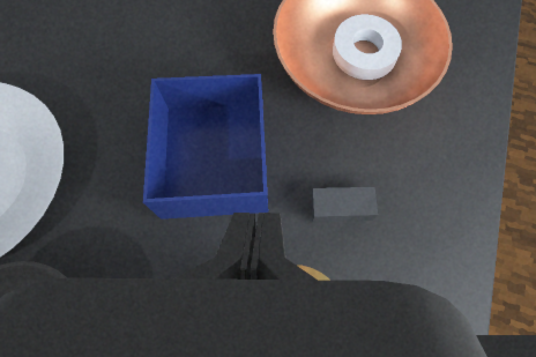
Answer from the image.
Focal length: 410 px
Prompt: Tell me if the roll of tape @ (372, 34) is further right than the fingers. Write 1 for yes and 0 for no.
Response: 1

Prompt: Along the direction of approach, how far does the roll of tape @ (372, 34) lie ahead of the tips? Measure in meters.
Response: 0.348 m.

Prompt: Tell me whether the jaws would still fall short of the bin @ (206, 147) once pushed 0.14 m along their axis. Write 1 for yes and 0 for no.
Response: 1

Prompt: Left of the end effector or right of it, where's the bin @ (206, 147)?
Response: Left.

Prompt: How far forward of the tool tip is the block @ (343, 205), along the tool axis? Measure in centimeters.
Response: 21.1 cm.

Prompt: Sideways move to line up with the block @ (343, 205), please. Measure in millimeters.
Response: 55 mm right.

